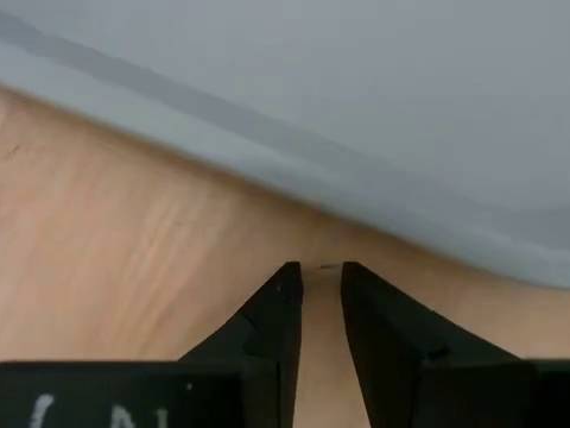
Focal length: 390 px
In terms of distance from the camera, does the spot at (x=292, y=315) exceed the spot at (x=399, y=162)?
Nope.
Could you estimate how far the spot at (x=74, y=334) is from the camera?
10.5 cm.
Find the real distance, not the image one, between the spot at (x=399, y=162) and the spot at (x=74, y=334).
10.2 cm.
Please determine how far apart the spot at (x=563, y=25) and the spot at (x=81, y=225) are.
15.2 cm.
How far away does the spot at (x=563, y=25) sit from the point where this was shot?
11.4 cm.
Given 6 cm, is the spot at (x=31, y=271) nearer the camera than that?
Nope.
What depth would a depth sensor at the camera report for the spot at (x=283, y=118)?
10.8 cm.
